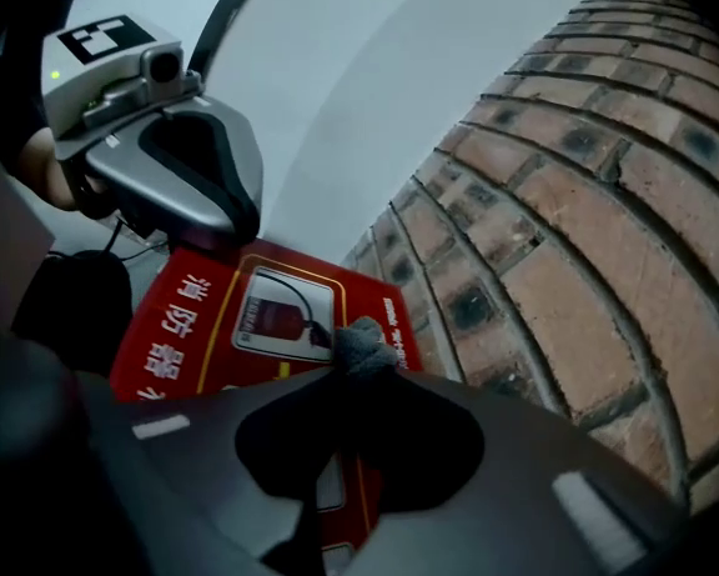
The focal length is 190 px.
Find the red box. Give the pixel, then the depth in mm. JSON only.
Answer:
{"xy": [207, 322], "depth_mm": 87}

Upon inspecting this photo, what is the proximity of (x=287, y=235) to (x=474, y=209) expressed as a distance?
1.178 ft

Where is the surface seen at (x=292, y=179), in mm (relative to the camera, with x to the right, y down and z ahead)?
(-125, -197, 304)

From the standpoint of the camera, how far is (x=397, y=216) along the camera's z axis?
28.9cm

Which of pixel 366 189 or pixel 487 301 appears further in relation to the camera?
pixel 366 189

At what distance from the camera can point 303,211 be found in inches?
13.74

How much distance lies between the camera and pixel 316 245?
0.407 metres

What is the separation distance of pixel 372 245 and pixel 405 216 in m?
0.084

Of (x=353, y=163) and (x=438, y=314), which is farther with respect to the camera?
(x=353, y=163)

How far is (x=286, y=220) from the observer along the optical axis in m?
0.365

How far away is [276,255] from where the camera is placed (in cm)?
14.0

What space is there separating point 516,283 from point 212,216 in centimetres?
18.7

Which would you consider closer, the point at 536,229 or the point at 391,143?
the point at 536,229

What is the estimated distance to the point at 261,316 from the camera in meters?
0.108

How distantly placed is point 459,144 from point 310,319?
0.947ft

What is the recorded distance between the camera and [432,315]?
180 mm

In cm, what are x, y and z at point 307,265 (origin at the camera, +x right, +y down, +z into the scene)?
(-4.3, -1.8, 15.2)

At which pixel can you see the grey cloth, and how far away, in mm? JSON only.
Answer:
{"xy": [363, 344], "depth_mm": 107}

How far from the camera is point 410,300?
8.38 inches
